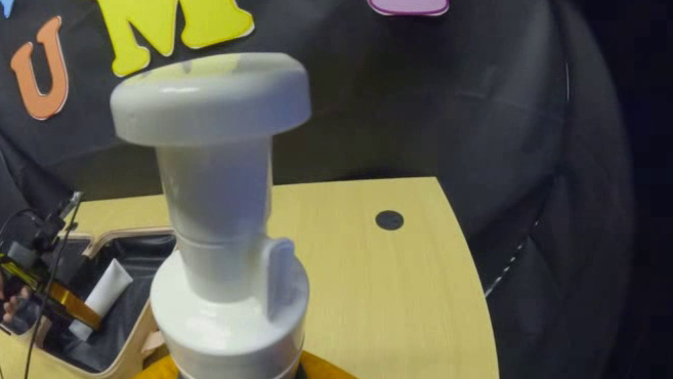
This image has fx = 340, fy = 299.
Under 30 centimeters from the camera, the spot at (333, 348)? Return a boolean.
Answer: False
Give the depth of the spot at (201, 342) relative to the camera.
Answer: Approx. 7.1 centimeters
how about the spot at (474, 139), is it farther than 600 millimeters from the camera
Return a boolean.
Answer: True
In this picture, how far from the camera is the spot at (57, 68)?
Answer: Approx. 62.2 centimeters
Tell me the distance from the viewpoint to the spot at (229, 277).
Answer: Approx. 7.2 centimeters
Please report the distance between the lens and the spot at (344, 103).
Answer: Approx. 71.1 centimeters
